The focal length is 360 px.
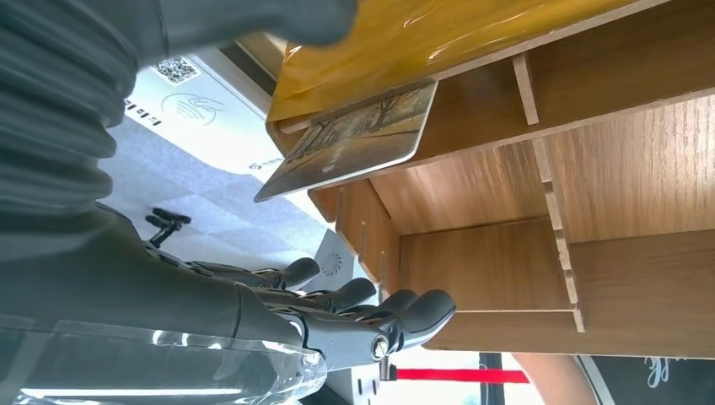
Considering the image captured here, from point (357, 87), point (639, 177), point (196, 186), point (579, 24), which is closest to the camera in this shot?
point (579, 24)

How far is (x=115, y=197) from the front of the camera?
7.912 feet

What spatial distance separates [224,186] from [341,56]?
2.12 m

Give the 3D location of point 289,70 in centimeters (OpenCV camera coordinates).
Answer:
(-3.0, -6.3, 16.5)

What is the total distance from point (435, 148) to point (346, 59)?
0.05m

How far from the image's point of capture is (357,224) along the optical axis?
0.20 m

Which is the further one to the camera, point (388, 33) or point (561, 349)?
point (561, 349)

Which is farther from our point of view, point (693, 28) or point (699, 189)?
point (699, 189)

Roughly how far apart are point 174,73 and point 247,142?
0.197 feet

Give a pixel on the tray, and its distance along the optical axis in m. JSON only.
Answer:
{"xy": [631, 169], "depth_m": 0.171}

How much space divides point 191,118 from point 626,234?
0.25 meters

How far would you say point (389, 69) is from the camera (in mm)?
130

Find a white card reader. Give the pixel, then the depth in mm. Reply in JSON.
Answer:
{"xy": [195, 101], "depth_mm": 200}

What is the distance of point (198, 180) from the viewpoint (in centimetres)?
208.0

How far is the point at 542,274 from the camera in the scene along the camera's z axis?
189mm

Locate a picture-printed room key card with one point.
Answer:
(355, 139)

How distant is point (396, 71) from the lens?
0.13m

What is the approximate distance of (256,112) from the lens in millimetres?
205

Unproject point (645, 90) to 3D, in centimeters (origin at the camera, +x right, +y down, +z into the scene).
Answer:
(8.7, -3.5, 10.8)

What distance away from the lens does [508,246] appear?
205 mm
